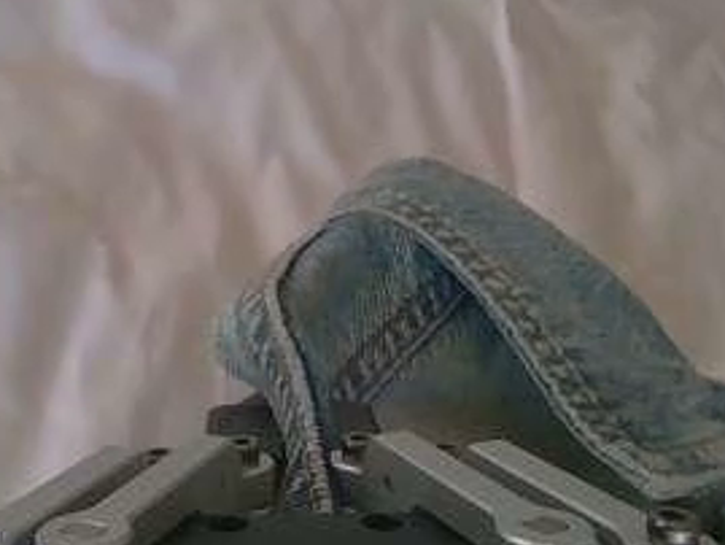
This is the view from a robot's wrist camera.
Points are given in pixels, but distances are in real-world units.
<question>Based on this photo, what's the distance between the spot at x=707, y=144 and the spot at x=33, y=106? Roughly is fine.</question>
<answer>Approximately 20 inches</answer>
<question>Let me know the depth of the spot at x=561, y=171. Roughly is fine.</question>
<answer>Approximately 25 inches</answer>
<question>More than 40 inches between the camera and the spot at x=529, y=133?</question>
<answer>Nope</answer>
